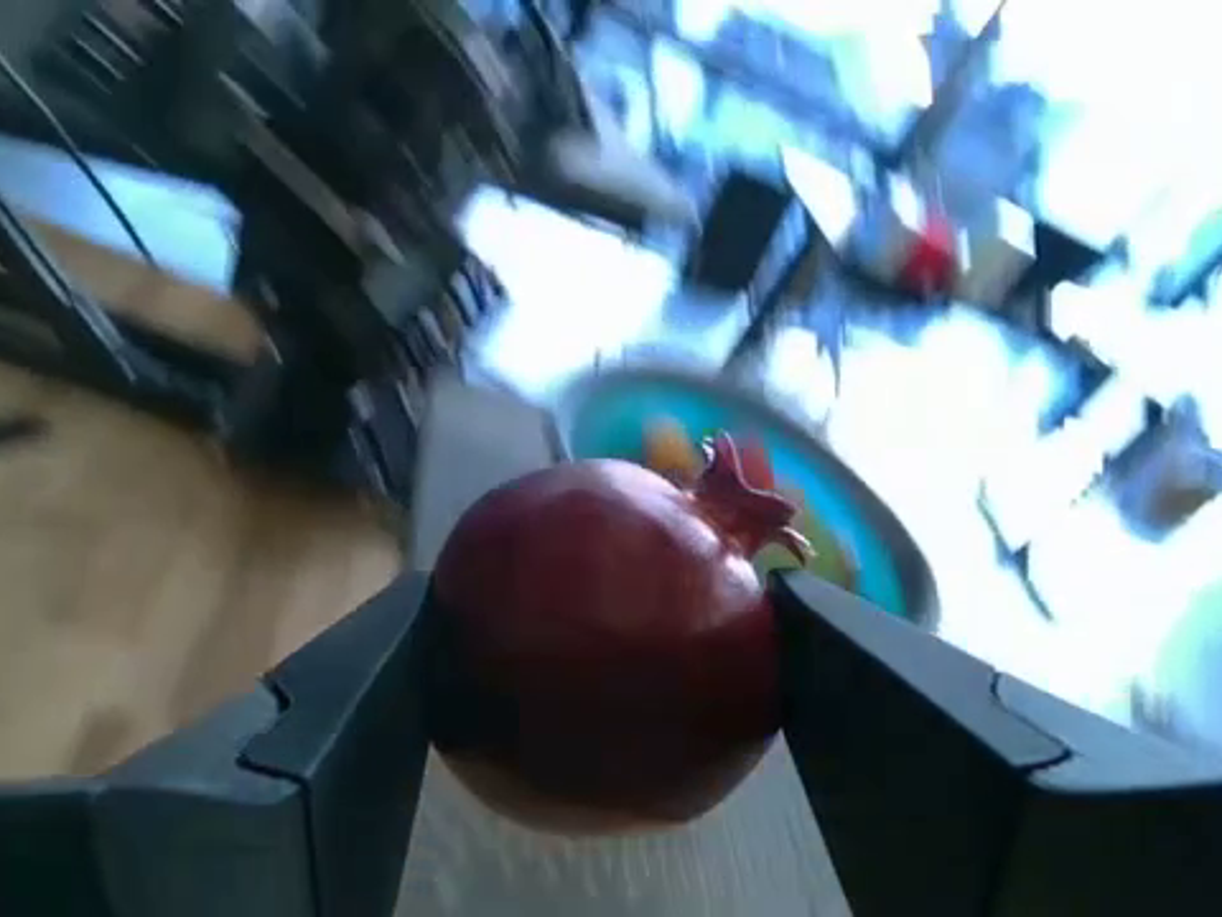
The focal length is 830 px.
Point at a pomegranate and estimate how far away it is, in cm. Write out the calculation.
Position in the image: (602, 650)
Edge pixels: (613, 830), (620, 463)
Size in pixels = √((620 - 613)² + (830 - 463)²) = 367 px
Real size ≈ 4.1 cm
Depth = focal length × real size / size in pixels = 830 × 4.1 / 367 = 9.3 cm
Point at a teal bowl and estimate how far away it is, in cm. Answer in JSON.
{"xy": [617, 398], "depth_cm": 40.0}
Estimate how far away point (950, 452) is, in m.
3.482
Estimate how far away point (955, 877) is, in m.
0.066
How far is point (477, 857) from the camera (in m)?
0.276
